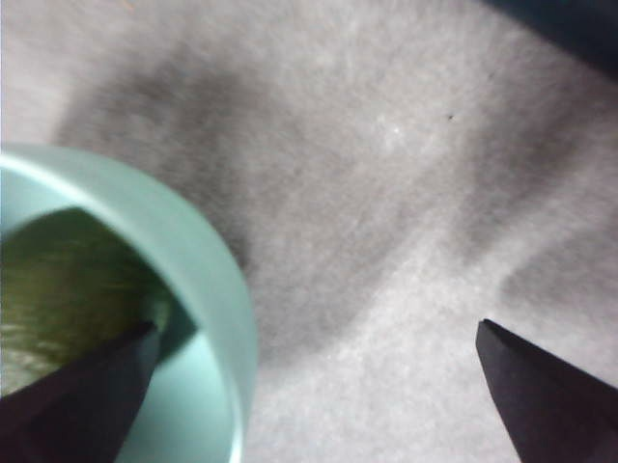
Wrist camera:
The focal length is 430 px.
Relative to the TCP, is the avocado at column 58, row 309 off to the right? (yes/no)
no
